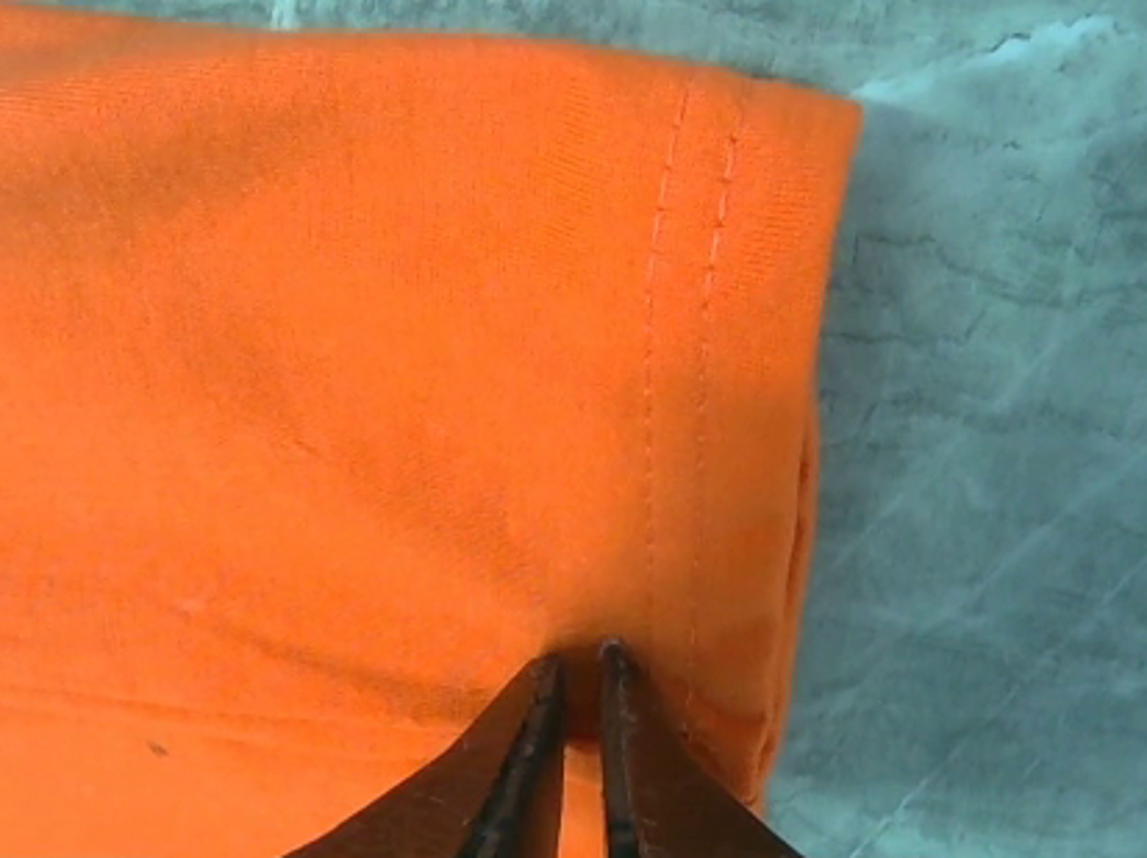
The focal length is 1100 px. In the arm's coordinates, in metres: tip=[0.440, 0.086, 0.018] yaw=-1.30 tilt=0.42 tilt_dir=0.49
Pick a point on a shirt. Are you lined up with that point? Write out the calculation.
Shirt: at (209, 306)
Spot straight below the gripper: (580, 685)
Gap right in the image ≈ -0.042 m
Gap up in the image ≈ 0.052 m
Image right, in the arm's axes = (cos(yaw), sin(yaw)) = (cos(-1.30), sin(-1.30)) = (0.267, -0.964)
Image up, in the arm's axes = (-sin(yaw), cos(yaw)) = (0.964, 0.267)
Move = gap right * image right + gap up * image up = -0.042 * (0.267, -0.964) + 0.052 * (0.964, 0.267) = (0.039, 0.054) m
Target = tip + move = (0.440, 0.086) + (0.039, 0.054) = (0.479, 0.140) m
Length of the move = sqrt(0.039^2 + 0.054^2) = 0.067 m
Lined up (within 0.02 m)? 0.067 >= 0.02, so no
